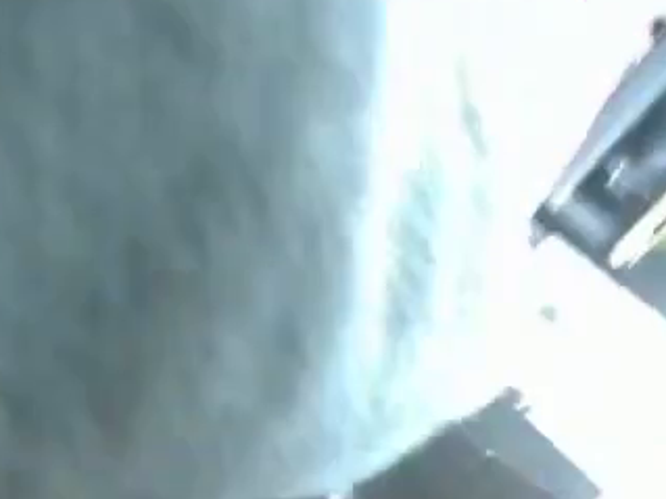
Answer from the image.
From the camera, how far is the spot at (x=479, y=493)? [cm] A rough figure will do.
Approximately 7 cm.
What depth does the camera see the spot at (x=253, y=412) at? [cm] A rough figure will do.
Approximately 8 cm.
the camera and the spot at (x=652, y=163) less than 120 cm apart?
No.
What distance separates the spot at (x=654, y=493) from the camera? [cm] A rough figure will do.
Approximately 292 cm.
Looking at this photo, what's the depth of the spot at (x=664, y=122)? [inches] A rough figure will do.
Approximately 95 in.
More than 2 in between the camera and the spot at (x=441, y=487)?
Yes.
